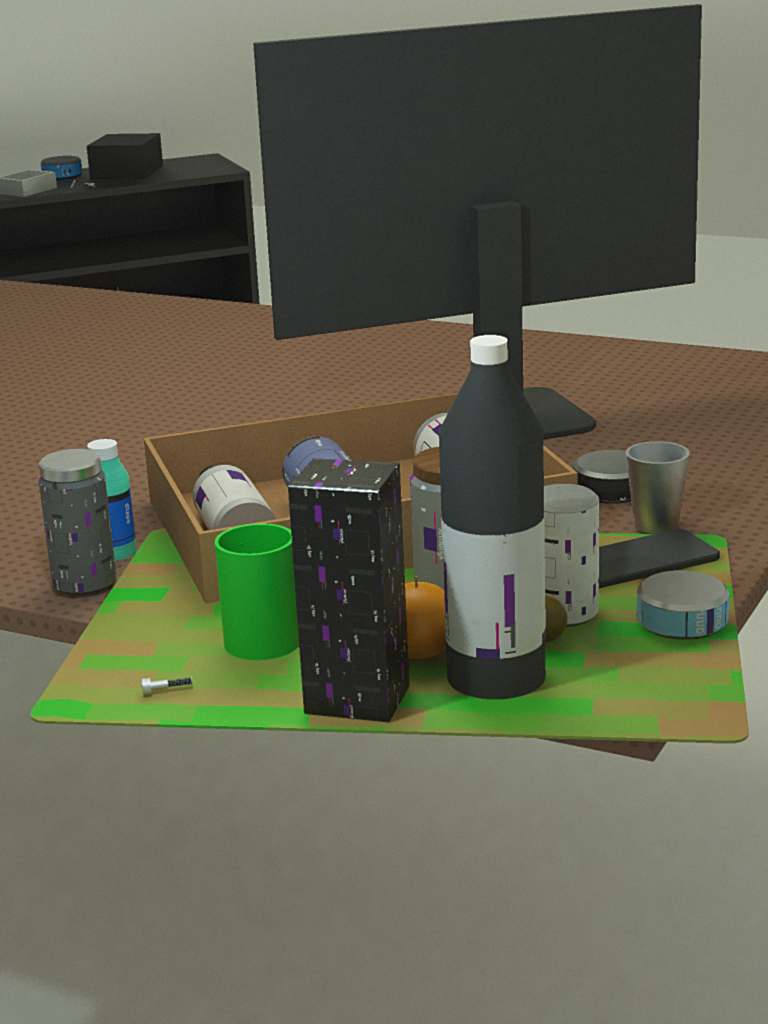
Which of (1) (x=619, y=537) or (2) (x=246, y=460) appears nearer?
(1) (x=619, y=537)

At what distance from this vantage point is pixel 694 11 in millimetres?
2054

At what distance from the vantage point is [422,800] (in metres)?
2.743

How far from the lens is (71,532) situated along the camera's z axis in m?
1.700

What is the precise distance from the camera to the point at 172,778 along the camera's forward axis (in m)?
2.840

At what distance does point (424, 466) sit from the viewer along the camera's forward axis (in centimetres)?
162.8

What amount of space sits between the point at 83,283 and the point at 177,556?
2.075 meters

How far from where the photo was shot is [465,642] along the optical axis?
148.2 cm

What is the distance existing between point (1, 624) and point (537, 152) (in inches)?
33.47

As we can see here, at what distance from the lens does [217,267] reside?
3.863 meters

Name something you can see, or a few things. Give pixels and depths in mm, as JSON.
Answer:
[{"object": "bolt", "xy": [162, 684], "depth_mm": 1526}, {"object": "can", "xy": [682, 604], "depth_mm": 1571}]

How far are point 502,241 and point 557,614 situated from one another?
0.637m

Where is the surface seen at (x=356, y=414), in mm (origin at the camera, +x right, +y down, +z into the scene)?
(-32, -114, 2002)

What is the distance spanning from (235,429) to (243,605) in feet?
1.444

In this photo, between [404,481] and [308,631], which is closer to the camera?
[308,631]

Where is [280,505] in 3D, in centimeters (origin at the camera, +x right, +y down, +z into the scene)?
(-11.6, -0.7, 192.5)

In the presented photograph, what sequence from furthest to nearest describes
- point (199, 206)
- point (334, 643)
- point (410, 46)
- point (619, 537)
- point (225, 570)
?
point (199, 206), point (410, 46), point (619, 537), point (225, 570), point (334, 643)

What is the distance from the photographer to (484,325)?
2081 mm
